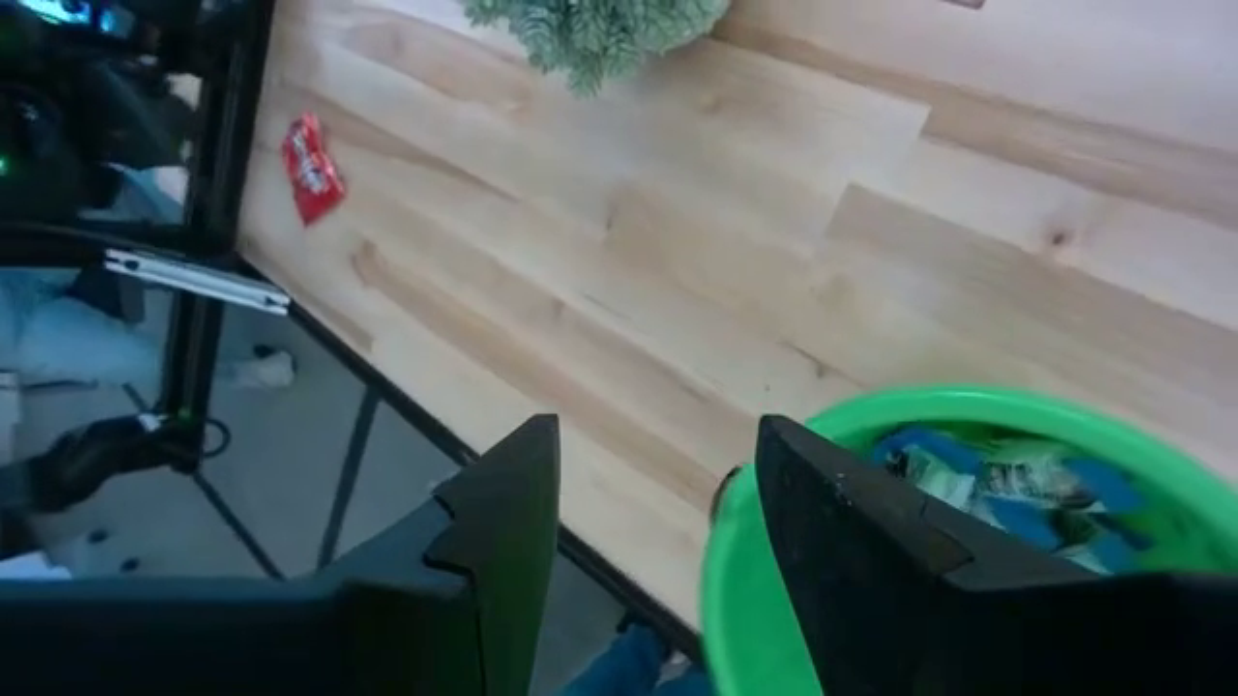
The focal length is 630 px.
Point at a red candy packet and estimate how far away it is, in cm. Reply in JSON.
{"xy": [310, 173], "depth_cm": 54.4}
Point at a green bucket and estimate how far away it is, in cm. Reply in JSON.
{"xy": [968, 482], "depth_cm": 25.7}
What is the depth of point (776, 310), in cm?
34.2
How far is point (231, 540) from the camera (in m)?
2.624
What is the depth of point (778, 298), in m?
0.341
